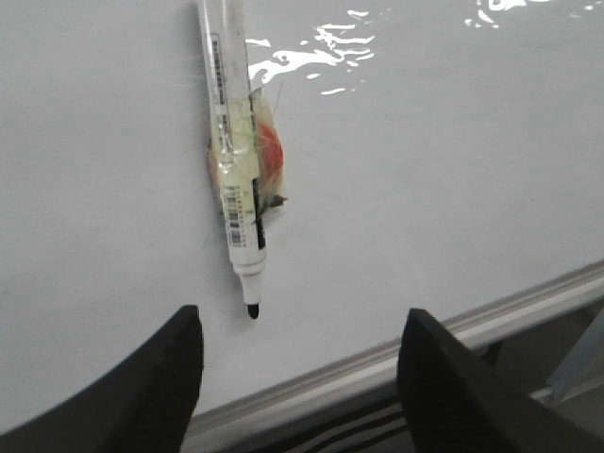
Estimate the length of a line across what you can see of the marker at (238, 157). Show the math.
Physical span ≈ 1.7 cm
Opposite edges: (217, 160), (257, 156)
Span in the image = √((257 − 217)² + (160 − 156)²) = 40 px
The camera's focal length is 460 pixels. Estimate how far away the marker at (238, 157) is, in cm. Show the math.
Depth = focal length × physical span ÷ span in the image = 460 × 1.7 ÷ 40 = 19.6 cm
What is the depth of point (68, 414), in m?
0.067
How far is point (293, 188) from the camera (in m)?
0.210
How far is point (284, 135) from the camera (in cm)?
20.5
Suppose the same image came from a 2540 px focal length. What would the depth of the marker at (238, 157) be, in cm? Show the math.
Depth = focal length × physical span ÷ span in the image = 2540 × 1.7 ÷ 40 = 108.0 cm
